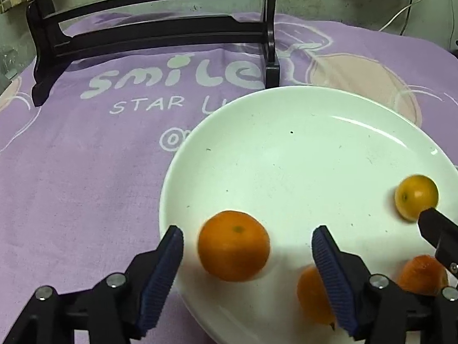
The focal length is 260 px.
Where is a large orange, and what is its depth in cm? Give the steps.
Pixel: (233, 245)
Edge pixels: (197, 246), (269, 246)
Span in the image = 269 - 197 = 72 px
Physical span ≈ 4.2 cm
Depth = focal length · physical span / span in the image = 260 · 4.2 / 72 = 15.2 cm
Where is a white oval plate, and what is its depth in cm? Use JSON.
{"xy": [301, 158], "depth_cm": 23.0}
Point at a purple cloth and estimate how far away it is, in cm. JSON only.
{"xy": [49, 194], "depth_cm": 19.1}
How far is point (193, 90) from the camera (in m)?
0.282
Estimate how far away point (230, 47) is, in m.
0.351
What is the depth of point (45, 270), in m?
0.149
